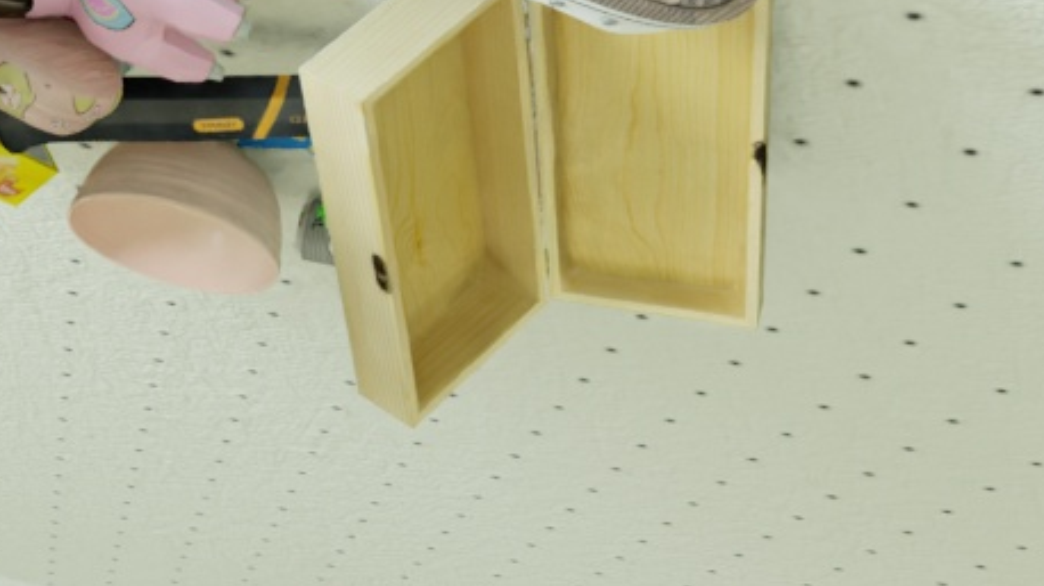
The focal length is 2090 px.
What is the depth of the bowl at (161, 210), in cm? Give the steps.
Edges: (68, 218), (281, 218)
True size ≈ 14.4 cm
Apparent size = 281 - 68 = 213 px
Distance from the camera = focal length · true size / apparent size = 2090 · 14.4 / 213 = 141.3 cm
